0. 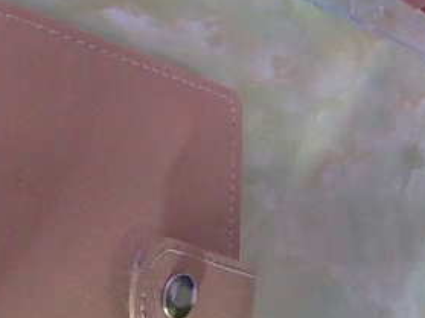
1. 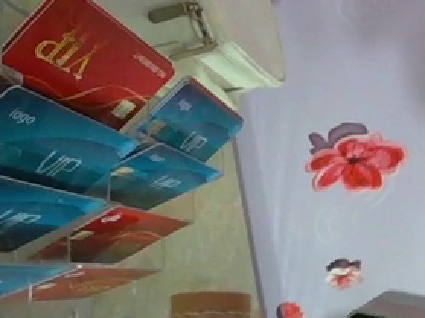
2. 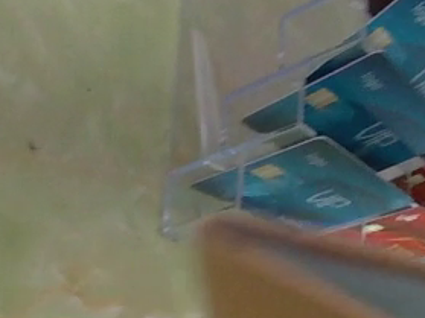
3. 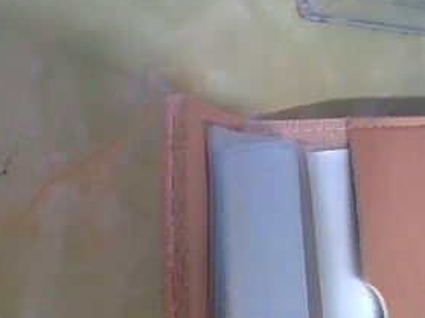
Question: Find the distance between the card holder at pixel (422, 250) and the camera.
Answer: 15.5 cm

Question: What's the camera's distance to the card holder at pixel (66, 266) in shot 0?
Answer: 11.3 cm

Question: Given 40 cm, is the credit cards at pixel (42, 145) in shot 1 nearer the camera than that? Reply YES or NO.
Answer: YES

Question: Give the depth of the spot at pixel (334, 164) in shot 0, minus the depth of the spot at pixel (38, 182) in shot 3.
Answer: 9.0 cm

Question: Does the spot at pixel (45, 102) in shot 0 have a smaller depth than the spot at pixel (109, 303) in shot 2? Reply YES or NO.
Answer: YES

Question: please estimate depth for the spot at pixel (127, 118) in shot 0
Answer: 12.7 cm

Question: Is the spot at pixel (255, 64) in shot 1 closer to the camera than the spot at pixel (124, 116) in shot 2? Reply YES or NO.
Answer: NO

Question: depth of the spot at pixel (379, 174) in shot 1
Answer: 73.8 cm

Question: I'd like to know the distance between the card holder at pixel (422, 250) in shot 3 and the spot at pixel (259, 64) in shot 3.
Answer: 6.3 cm

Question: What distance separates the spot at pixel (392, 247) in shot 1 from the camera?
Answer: 73.0 cm

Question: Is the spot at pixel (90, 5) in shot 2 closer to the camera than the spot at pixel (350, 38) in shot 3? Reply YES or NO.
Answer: NO

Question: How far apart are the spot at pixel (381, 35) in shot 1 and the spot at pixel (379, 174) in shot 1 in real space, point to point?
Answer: 17.2 cm

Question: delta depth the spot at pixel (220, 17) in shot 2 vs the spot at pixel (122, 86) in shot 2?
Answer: 5.6 cm

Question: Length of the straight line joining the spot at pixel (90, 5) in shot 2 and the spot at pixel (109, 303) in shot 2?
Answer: 9.5 cm

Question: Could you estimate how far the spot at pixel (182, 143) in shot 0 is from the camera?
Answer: 13.7 cm

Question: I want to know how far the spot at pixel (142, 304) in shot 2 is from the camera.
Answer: 19.3 cm

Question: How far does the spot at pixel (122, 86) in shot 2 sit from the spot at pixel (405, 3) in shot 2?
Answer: 9.7 cm

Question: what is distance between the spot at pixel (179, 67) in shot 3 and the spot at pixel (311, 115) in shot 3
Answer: 4.0 cm

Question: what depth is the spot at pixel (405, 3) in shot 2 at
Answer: 19.2 cm

